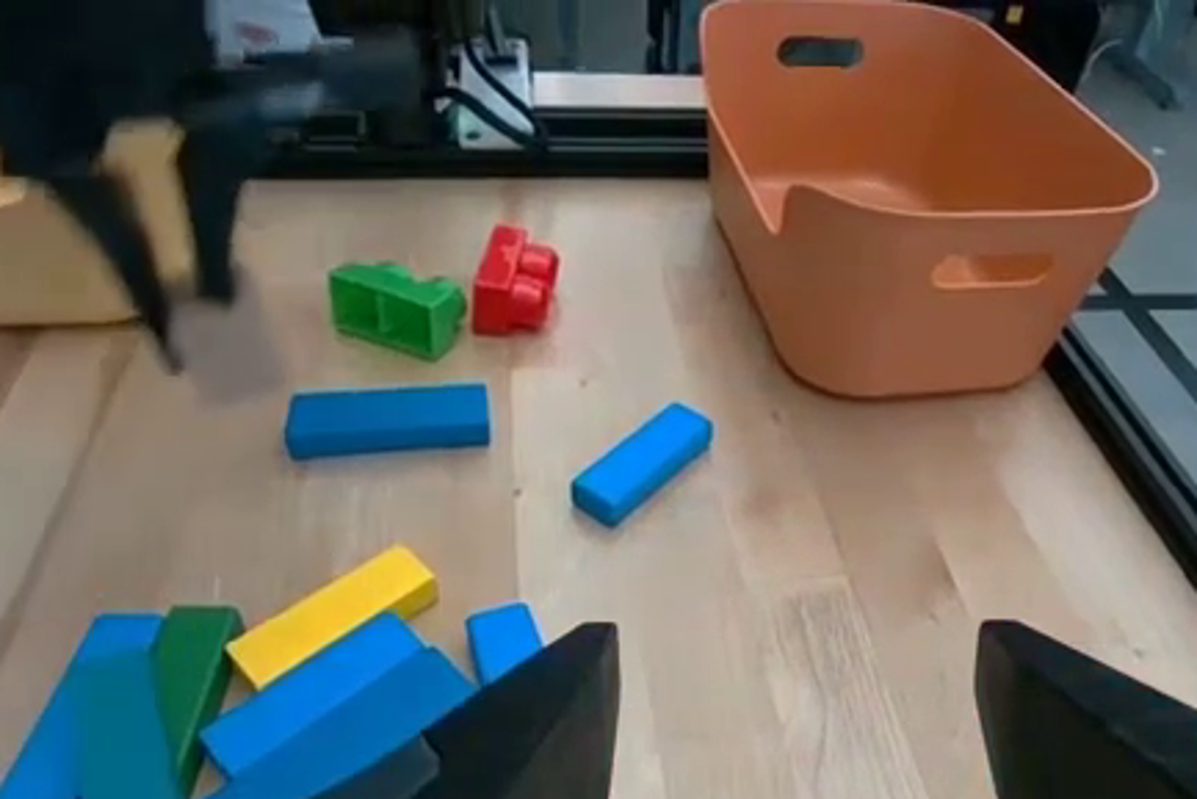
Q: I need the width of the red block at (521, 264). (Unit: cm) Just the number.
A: 4.0
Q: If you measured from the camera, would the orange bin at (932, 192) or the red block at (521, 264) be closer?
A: red block
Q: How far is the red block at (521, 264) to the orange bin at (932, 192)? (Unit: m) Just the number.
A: 0.299
